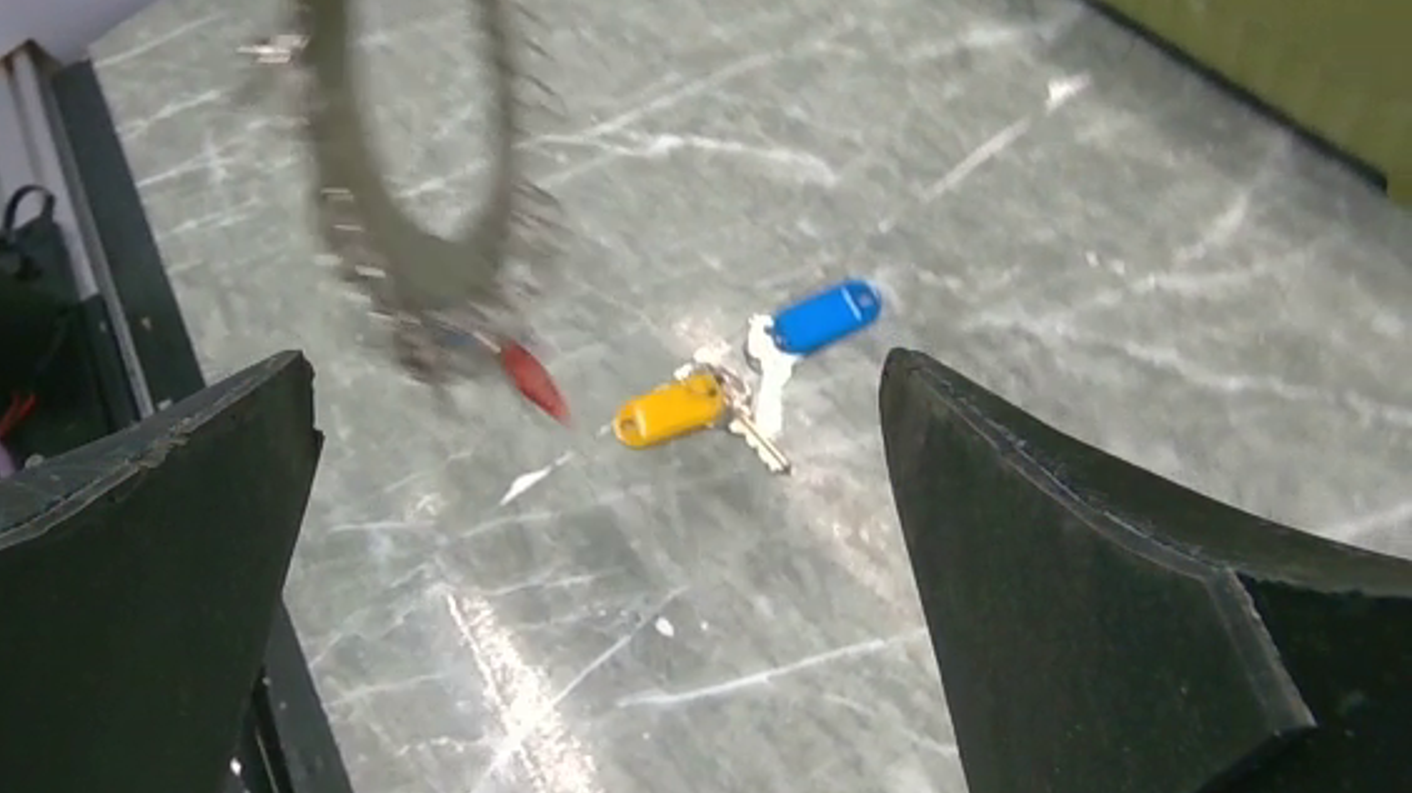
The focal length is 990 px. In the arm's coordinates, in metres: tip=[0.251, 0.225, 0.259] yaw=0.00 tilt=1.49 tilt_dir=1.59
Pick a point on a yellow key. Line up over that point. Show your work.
Yellow key: at (692, 404)
Going straight down, the gripper lands at: (820, 695)
Error right in the picture ≈ -0.041 m
Error up in the picture ≈ 0.115 m
Picture right, in the arm's axes = (cos(yaw), sin(yaw)) = (cos(0.00), sin(0.00)) = (1.000, 0.000)
Picture up, in the arm's axes = (-sin(yaw), cos(yaw)) = (0.000, 1.000)
Move = error right · picture right + error up · picture up = -0.041 · (1.000, 0.000) + 0.115 · (0.000, 1.000) = (-0.041, 0.115) m
New position = tip + move = (0.251, 0.225) + (-0.041, 0.115) = (0.210, 0.340) m
Distance to move = √((-0.041)² + 0.115²) = 0.122 m
Lined up to begin with (within 0.02 m)? 0.122 ≥ 0.02, so no
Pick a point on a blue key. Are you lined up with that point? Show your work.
Blue key: at (847, 306)
Going straight down, the gripper lands at: (820, 695)
Error right in the picture ≈ 0.028 m
Error up in the picture ≈ 0.152 m
Picture right, in the arm's axes = (cos(yaw), sin(yaw)) = (cos(0.00), sin(0.00)) = (1.000, 0.000)
Picture up, in the arm's axes = (-sin(yaw), cos(yaw)) = (0.000, 1.000)
Move = error right · picture right + error up · picture up = 0.028 · (1.000, 0.000) + 0.152 · (0.000, 1.000) = (0.028, 0.152) m
New position = tip + move = (0.251, 0.225) + (0.028, 0.152) = (0.279, 0.377) m
Distance to move = √(0.028² + 0.152²) = 0.155 m
Lined up (within 0.02 m)? 0.155 ≥ 0.02, so no
